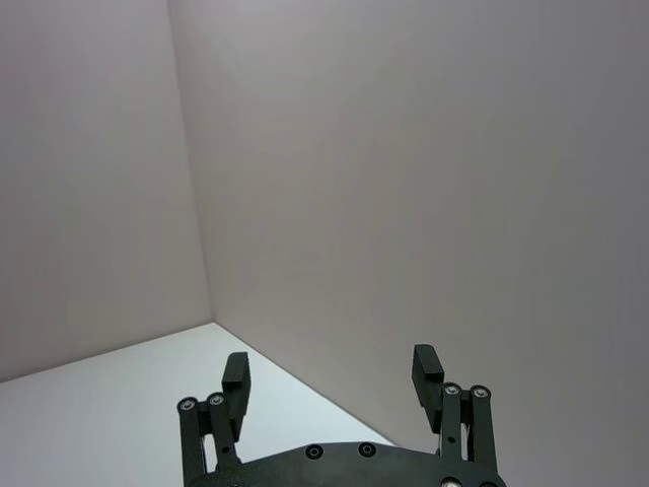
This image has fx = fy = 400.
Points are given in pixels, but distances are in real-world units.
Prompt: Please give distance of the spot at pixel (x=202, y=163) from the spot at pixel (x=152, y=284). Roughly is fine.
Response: 0.28 m

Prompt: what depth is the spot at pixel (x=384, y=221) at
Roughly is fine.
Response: 0.41 m

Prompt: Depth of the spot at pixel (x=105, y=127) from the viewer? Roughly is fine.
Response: 0.77 m

